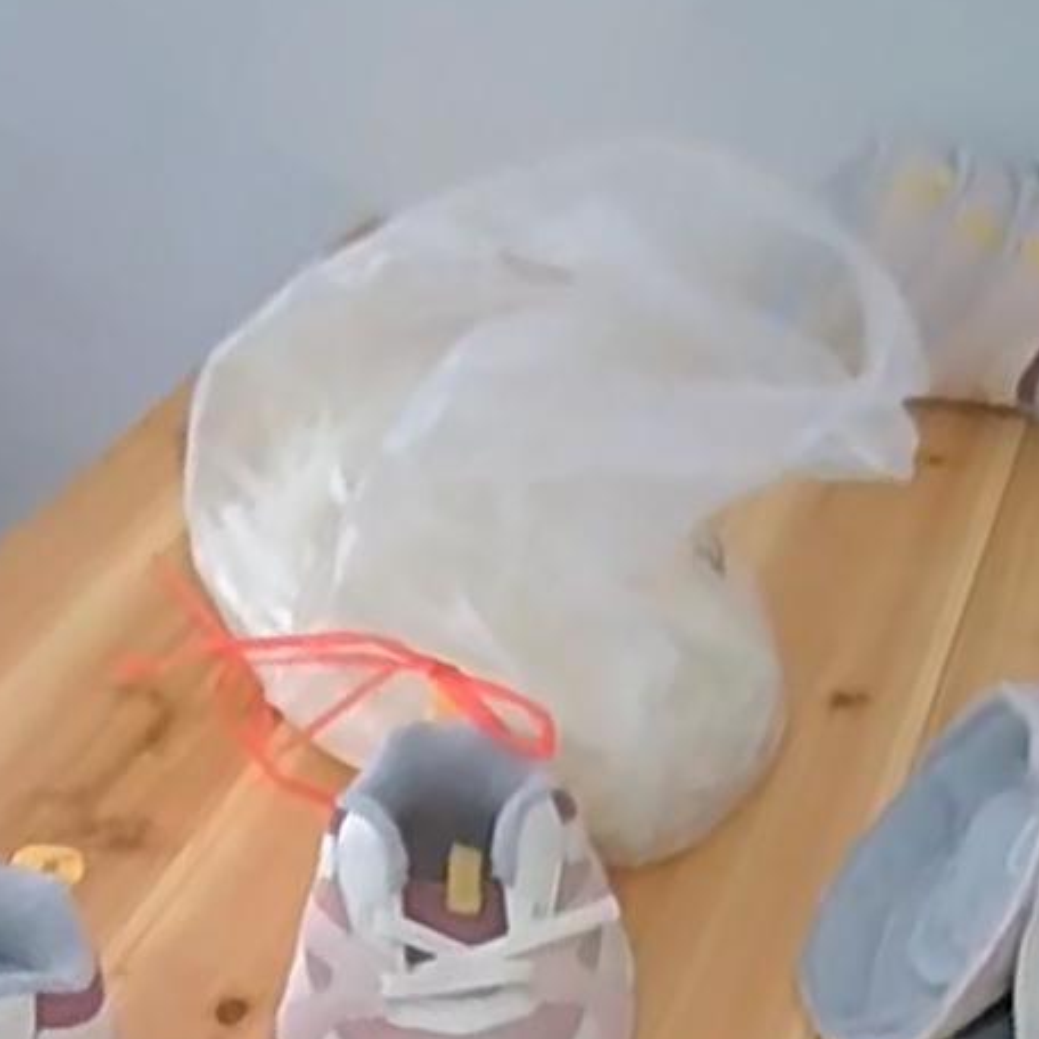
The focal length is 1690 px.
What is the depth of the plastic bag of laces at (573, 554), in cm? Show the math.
Endpoints: (198, 369), (781, 726)
True span ≈ 24.6 cm
Span in the image = √((781 − 198)² + (726 − 369)²) = 684 px
Depth = focal length × true span / span in the image = 1690 × 24.6 / 684 = 60.8 cm
